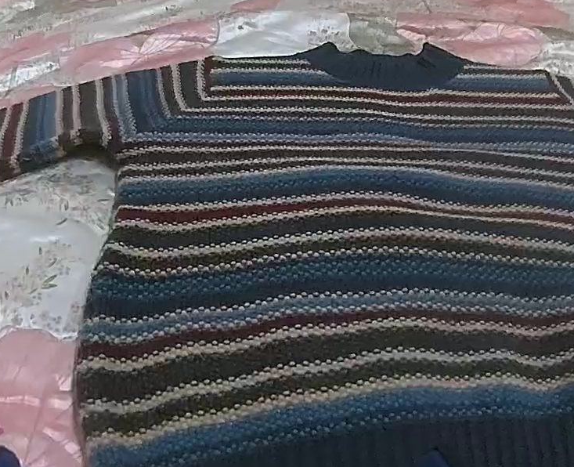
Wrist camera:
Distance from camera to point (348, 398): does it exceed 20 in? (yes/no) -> no
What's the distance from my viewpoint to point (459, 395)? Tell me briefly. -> I'd estimate 9.3 in.
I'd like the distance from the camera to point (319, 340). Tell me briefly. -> I'd estimate 10.2 in.
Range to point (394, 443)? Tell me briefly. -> Depth: 8.6 in.
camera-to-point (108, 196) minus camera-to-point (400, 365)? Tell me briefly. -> by 4.6 in
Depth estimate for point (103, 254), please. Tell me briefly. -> 11.6 in or so.
